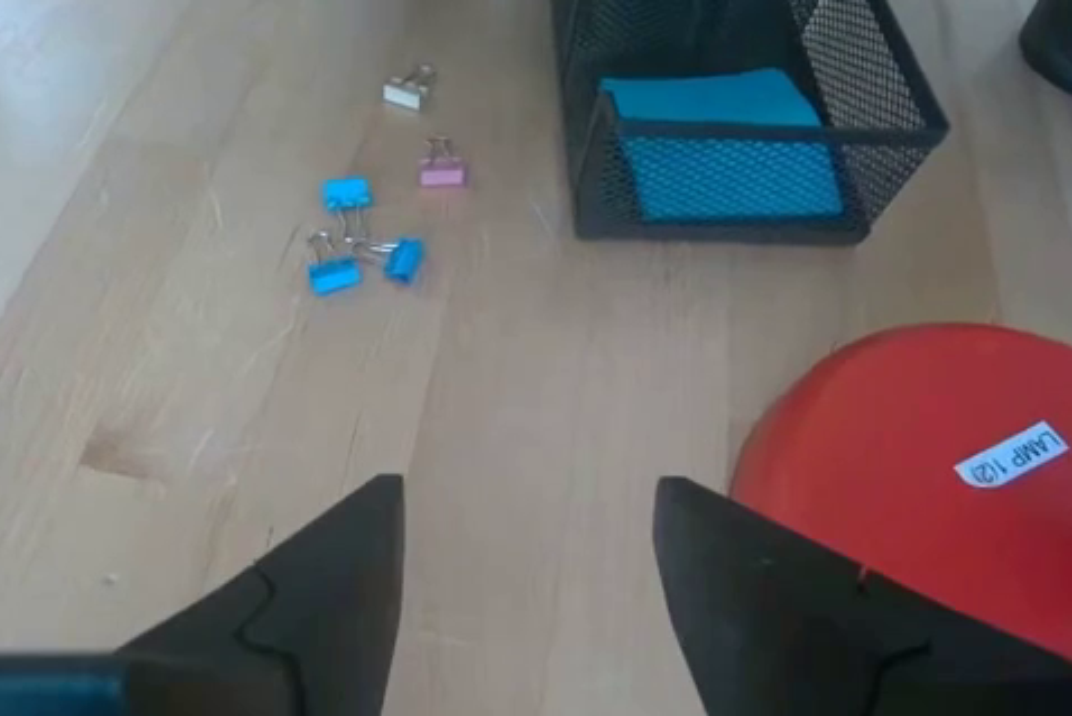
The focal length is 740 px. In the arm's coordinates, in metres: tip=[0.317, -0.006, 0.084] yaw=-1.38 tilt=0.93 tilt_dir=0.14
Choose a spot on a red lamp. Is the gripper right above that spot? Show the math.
Red lamp: pixel (947, 494)
Where the gripper would land: (465, 672)
Gap right in the picture ≈ 0.125 m
Gap up in the picture ≈ 0.039 m
Picture right, in the arm's axes = (cos(yaw), sin(yaw)) = (cos(-1.38), sin(-1.38)) = (0.190, -0.982)
Picture up, in the arm's axes = (-sin(yaw), cos(yaw)) = (0.982, 0.190)
Move = gap right * picture right + gap up * picture up = 0.125 * (0.190, -0.982) + 0.039 * (0.982, 0.190) = (0.062, -0.115) m
Goal = tip + move = (0.317, -0.006) + (0.062, -0.115) = (0.379, -0.121) m
Distance to move = sqrt(0.062^2 + (-0.115)^2) = 0.131 m
Lined up (within 0.02 m)? 0.131 >= 0.02, so no
